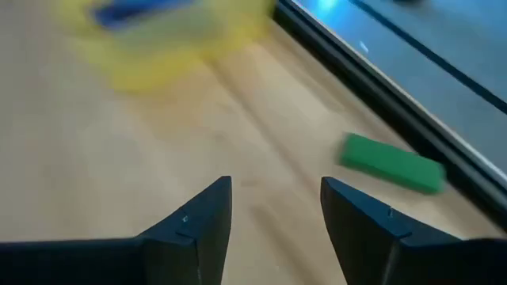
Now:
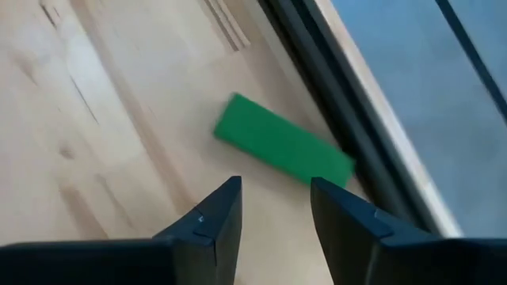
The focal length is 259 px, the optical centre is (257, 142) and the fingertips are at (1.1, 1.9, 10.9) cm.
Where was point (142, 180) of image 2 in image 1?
[300, 197]
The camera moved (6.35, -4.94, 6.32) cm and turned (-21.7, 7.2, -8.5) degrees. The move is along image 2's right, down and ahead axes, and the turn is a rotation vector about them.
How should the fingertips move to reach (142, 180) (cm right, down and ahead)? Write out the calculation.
Match in image 1: (300, 197)
Lens distortion: small
Without the rotation = (300, 197) rotated by (21.7, -7.2, 8.5) degrees = (265, 101)
Parallax in x = 265 - 142 = 123 px
Pixels from centre = 265 - 257 = 8 px
Depth = (focal length * move right - pixels from centre * move ahead) / parallax = (259 * 6.35 - 8 * 6.32) / 123 = (1644.65 - 50.56) / 123 = 1594.09 / 123 = 13.0 cm
Right of the camera = (x - centre x) * depth / focal length = (142 - 257) * 13.0 / 259 = -5.8 cm
Down from the camera = (y - centre y) * depth / focal length = (180 - 142) * 13.0 / 259 = 1.9 cm
Offset = (right, down, depth) - fingertips = (-5.8, 1.9, 13.0) - (1.1, 1.9, 10.9) = (-6.9, 0.0, 2.1) cm
Between the fingers? no
